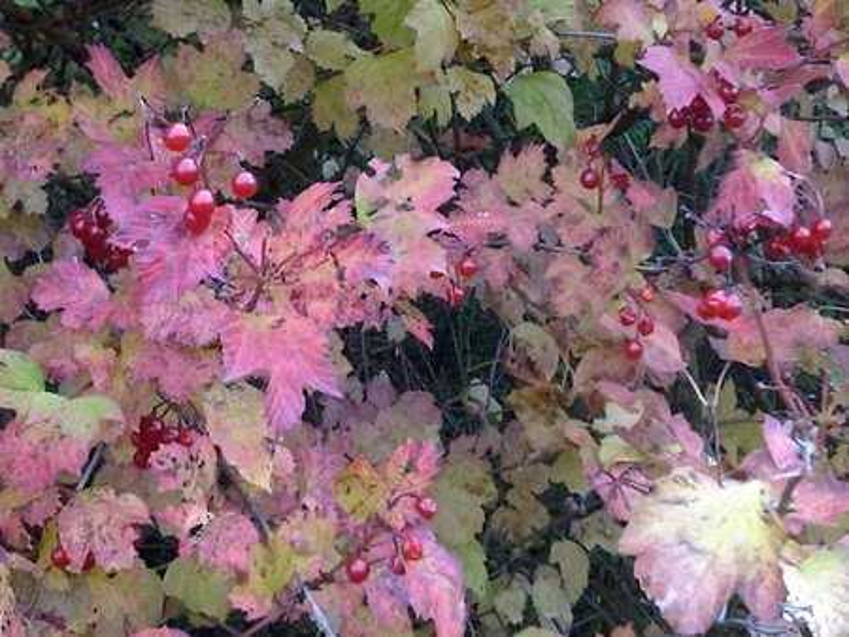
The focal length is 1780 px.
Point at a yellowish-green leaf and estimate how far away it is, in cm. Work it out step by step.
Pixel: (240, 430)
Edges: (219, 385), (266, 490)
Apparent size = sqrt((266 - 219)**2 + (490 - 385)**2) = 115 px
Real size ~ 4.4 cm
Depth = focal length * real size / apparent size = 1780 * 4.4 / 115 = 68.1 cm
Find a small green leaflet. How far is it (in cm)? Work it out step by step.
Pixel: (544, 106)
Edges: (519, 76), (570, 140)
Apparent size = sqrt((570 - 519)**2 + (140 - 76)**2) = 82 px
Real size ~ 4.2 cm
Depth = focal length * real size / apparent size = 1780 * 4.2 / 82 = 91.2 cm
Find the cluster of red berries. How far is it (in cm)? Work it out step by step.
Pixel: (193, 174)
Edges: (166, 127), (216, 206)
Apparent size = sqrt((216 - 166)**2 + (206 - 127)**2) = 93 px
Real size ~ 3.5 cm
Depth = focal length * real size / apparent size = 1780 * 3.5 / 93 = 67.0 cm
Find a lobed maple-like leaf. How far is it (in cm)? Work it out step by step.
Pixel: (280, 362)
Edges: (231, 321), (336, 394)
Apparent size = sqrt((336 - 231)**2 + (394 - 321)**2) = 128 px
Real size ~ 4.5 cm
Depth = focal length * real size / apparent size = 1780 * 4.5 / 128 = 62.6 cm
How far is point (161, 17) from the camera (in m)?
0.845
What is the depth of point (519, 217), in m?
0.860
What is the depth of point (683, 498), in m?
0.631
